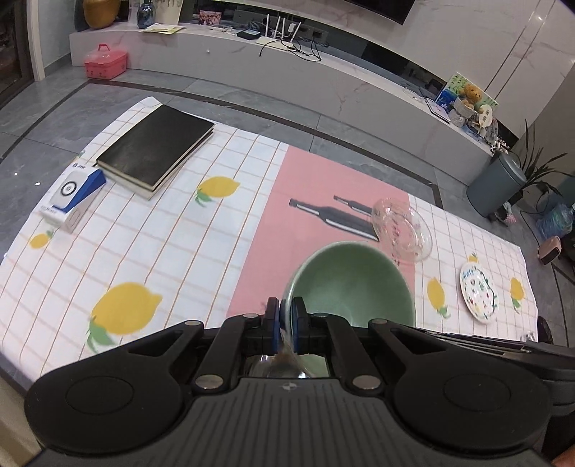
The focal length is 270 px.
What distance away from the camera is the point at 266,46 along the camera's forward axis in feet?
3.78

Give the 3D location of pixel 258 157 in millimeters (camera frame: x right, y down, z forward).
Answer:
(-57, -162, 507)

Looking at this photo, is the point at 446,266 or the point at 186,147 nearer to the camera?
the point at 186,147

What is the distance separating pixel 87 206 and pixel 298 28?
4.881 ft

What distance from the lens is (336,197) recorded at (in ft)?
1.65

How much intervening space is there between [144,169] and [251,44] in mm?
1200

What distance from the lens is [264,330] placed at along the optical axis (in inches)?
4.02

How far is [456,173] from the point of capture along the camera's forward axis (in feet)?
4.87

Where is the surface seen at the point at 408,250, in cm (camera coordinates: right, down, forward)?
(23.1, 1.9, 48.1)

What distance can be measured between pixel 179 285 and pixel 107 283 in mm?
108

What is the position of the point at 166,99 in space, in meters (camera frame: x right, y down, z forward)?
(-0.660, -0.763, 1.203)

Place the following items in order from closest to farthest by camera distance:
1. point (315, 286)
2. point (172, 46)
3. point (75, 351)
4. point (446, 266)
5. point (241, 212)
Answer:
point (315, 286)
point (75, 351)
point (241, 212)
point (446, 266)
point (172, 46)

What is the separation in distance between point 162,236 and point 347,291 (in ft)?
0.96

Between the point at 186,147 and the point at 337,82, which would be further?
the point at 337,82

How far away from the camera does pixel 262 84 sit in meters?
1.35

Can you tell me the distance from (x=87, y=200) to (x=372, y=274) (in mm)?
429

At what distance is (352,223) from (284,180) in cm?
14.9

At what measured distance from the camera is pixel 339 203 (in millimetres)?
497

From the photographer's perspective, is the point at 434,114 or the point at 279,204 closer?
the point at 279,204

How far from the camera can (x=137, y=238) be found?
35.5cm

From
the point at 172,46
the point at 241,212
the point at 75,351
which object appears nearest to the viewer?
the point at 75,351

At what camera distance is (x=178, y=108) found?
3.860 feet

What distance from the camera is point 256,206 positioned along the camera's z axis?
0.44 m
